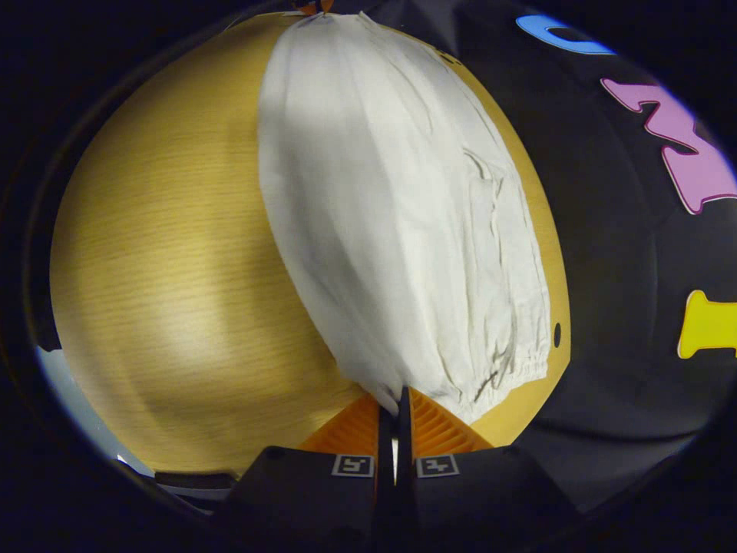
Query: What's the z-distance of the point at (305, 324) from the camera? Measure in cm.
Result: 13.2cm
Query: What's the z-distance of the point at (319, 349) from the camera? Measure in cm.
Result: 13.4cm
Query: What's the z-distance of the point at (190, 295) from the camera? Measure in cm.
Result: 10.0cm
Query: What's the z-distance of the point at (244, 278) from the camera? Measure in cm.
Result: 11.7cm
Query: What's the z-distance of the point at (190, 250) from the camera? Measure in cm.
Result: 10.2cm
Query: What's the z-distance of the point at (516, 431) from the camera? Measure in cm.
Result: 27.3cm
